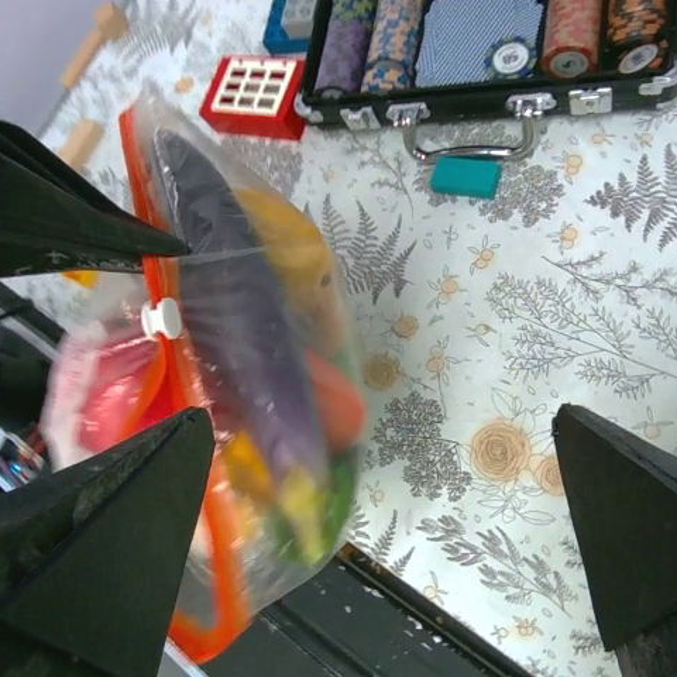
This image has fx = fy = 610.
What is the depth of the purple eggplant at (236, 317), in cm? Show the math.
Physical size ≈ 19.4 cm
Endpoints: (175, 133), (318, 559)
Size in the image = √((318 - 175)² + (559 - 133)²) = 449 px
Distance = focal length · physical size / size in the image = 610 · 19.4 / 449 = 26.4 cm
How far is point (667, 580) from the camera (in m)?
0.091
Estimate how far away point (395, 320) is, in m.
0.470
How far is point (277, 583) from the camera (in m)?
0.244
